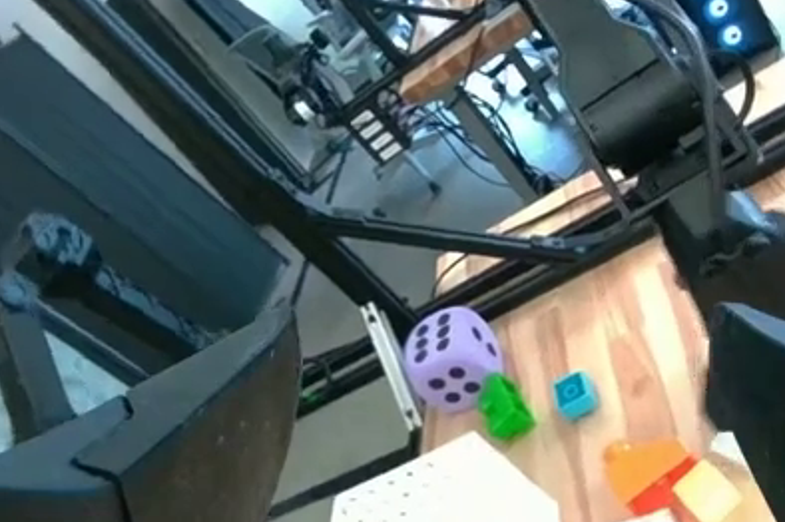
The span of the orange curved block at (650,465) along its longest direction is 6 cm.
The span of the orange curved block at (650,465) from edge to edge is 4 cm.
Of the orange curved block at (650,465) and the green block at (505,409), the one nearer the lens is the orange curved block.
